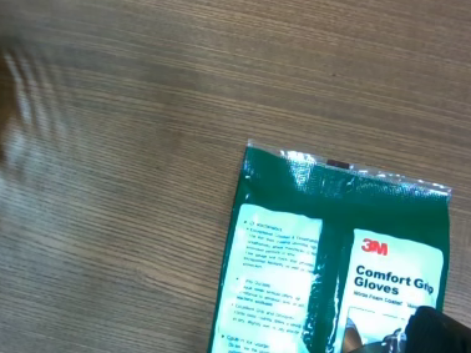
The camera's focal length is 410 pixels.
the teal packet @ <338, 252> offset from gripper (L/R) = 3.4 inches right
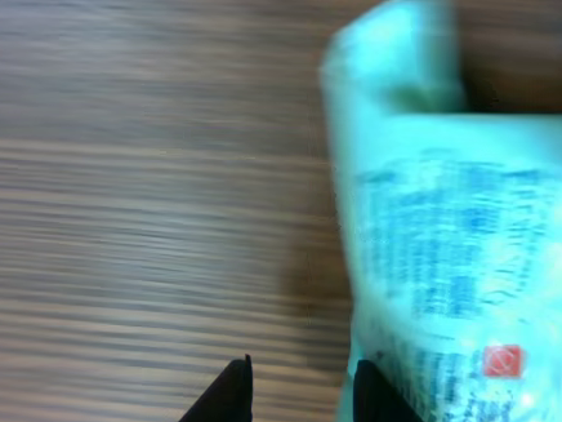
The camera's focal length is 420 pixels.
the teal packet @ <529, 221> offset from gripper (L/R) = 1.6 inches right
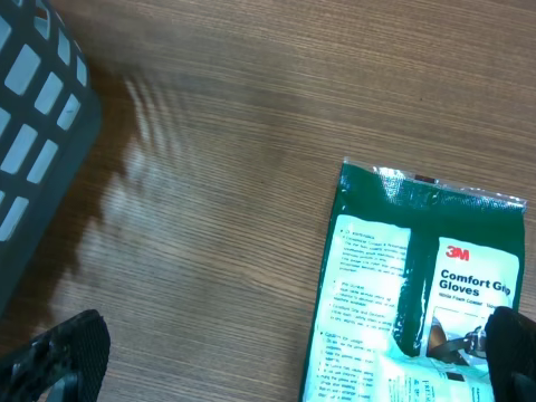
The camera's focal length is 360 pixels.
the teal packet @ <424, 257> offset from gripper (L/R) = 3.4 inches right
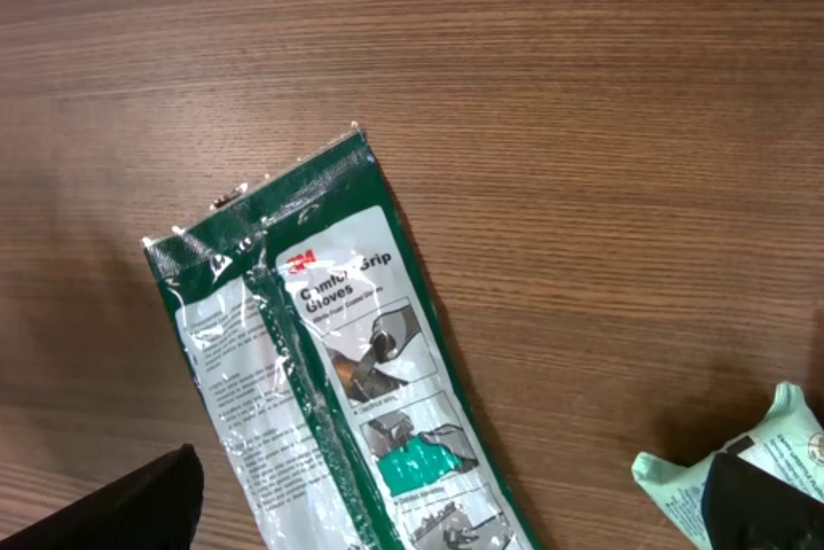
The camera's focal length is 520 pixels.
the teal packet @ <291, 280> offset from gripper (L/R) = 3.4 inches left
